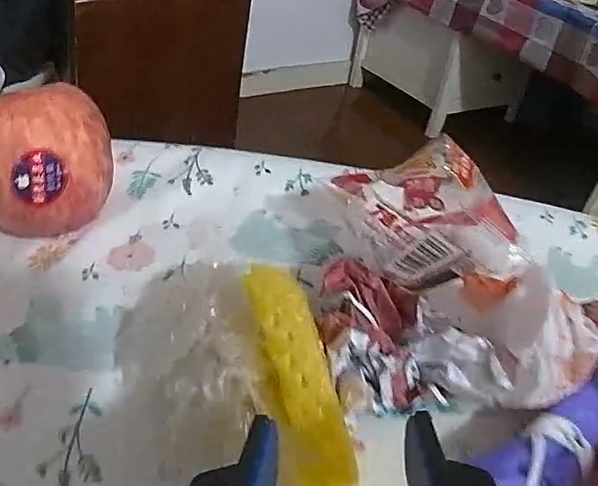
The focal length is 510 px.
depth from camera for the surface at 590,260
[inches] 11.3 in
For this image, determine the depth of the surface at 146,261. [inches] 9.6 in
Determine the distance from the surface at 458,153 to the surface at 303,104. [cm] 138.1 cm
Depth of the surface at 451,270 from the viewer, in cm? 20.4 cm
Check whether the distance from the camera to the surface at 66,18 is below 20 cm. no
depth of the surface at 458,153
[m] 0.198 m
